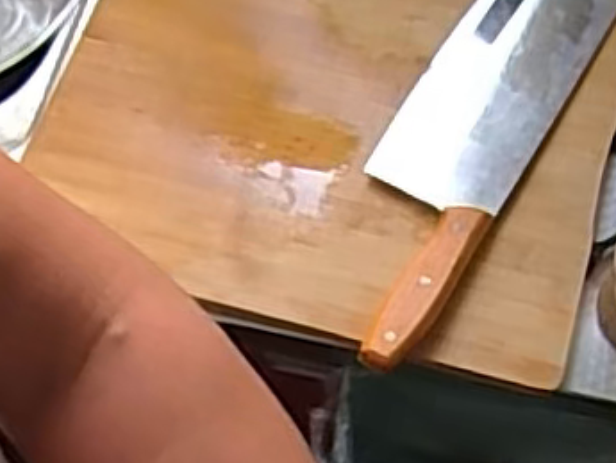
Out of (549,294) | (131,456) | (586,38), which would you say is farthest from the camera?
(586,38)

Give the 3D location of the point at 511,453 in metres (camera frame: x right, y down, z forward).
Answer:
(0.155, 0.168, 0.824)

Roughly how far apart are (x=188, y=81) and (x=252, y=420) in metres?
0.447

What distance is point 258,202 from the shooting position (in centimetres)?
73.1

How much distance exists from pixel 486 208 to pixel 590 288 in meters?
0.088

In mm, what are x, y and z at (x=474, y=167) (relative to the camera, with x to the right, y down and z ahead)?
(112, -43, 724)

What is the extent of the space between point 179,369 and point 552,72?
0.461m

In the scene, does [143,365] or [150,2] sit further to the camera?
[150,2]

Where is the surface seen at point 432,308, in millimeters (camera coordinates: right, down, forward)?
(79, 48, 681)

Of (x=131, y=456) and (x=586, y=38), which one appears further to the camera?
(x=586, y=38)

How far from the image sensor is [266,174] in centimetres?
74.1

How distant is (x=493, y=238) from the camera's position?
0.706 m

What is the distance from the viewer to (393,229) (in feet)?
2.342

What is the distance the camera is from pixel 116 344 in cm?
36.8

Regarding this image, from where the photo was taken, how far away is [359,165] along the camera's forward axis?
0.733m

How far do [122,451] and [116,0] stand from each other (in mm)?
519

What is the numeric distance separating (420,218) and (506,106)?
0.338 ft

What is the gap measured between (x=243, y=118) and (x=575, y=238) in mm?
245

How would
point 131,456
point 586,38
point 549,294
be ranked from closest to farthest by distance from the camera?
point 131,456, point 549,294, point 586,38

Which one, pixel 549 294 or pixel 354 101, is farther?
pixel 354 101

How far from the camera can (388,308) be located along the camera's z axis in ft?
2.240

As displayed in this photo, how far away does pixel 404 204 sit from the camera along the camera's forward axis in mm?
718

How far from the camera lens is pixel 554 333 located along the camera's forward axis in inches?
26.51
